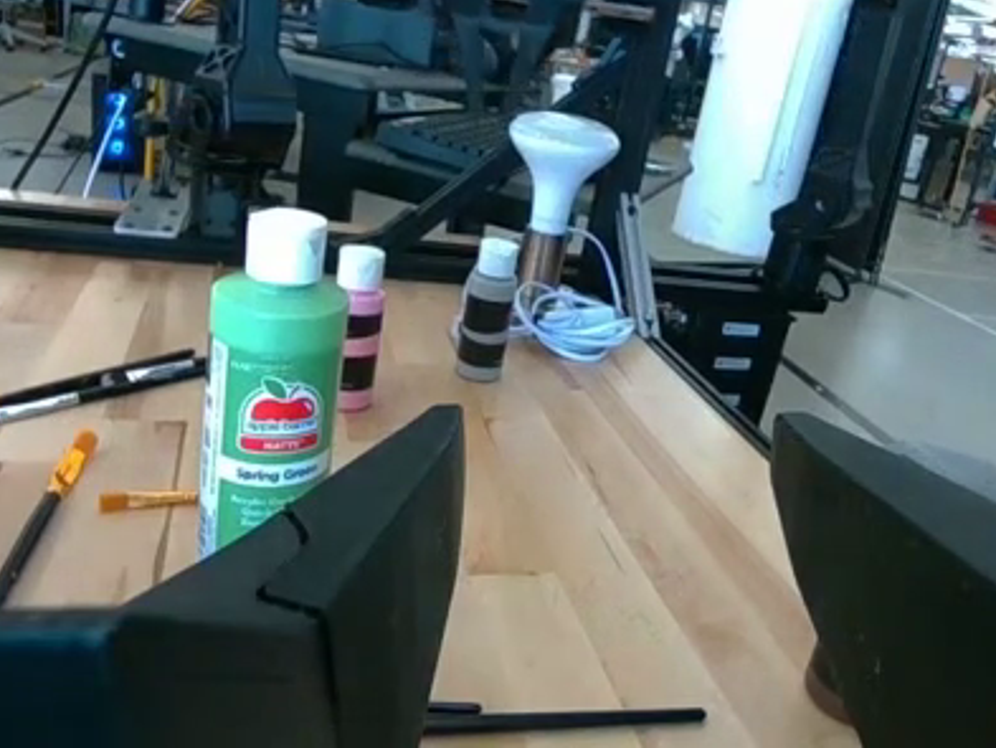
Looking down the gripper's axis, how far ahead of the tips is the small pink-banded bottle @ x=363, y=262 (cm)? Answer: ~38.1 cm
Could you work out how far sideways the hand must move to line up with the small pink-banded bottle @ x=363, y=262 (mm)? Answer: left by 123 mm
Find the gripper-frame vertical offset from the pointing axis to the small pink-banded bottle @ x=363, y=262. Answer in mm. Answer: down by 94 mm
